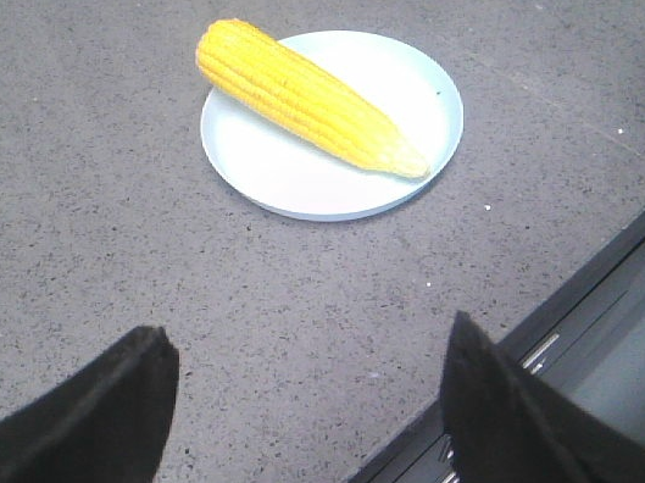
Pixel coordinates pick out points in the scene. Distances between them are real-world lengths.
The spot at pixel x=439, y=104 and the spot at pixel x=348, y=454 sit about 254 mm from each other.
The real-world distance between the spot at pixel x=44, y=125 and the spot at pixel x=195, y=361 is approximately 244 mm.
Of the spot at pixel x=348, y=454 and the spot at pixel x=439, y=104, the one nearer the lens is the spot at pixel x=348, y=454.
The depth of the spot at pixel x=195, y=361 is 336 mm.
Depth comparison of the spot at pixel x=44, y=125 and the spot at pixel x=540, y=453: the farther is the spot at pixel x=44, y=125.
